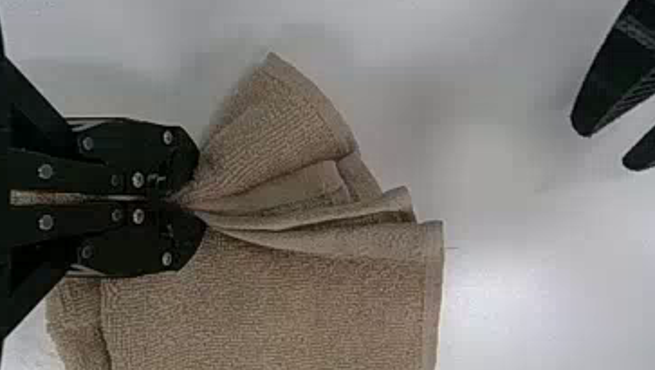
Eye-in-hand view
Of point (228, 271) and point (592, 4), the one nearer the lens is point (228, 271).
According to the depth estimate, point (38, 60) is 189 mm from the camera.
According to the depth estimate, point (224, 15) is 198 mm from the camera.
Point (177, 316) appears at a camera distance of 201 mm.
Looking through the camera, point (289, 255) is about 209 mm away.
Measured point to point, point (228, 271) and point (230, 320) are 26 mm apart.
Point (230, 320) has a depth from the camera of 207 mm.
